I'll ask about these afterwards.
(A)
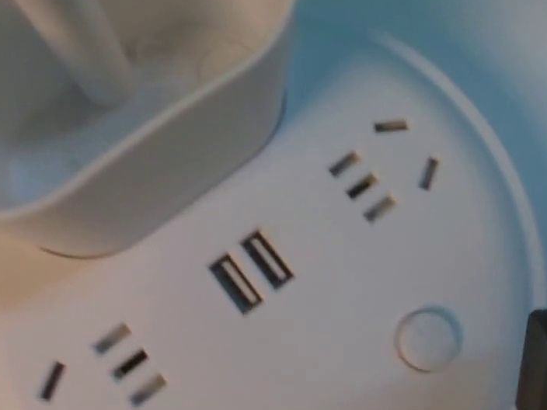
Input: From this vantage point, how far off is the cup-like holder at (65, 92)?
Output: about 14.8cm
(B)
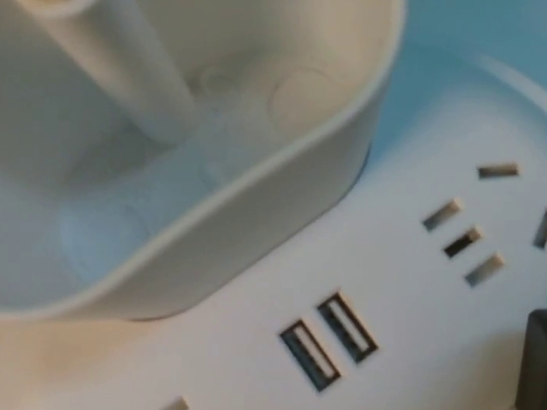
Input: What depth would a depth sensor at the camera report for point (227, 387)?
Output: about 11.9cm
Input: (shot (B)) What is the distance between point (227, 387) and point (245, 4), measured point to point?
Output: about 6.5cm
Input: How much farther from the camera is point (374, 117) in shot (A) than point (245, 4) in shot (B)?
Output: 2.9cm
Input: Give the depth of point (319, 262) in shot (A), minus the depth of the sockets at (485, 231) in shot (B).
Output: 2.2cm
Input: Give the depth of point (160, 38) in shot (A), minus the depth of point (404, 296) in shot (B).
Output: 3.2cm
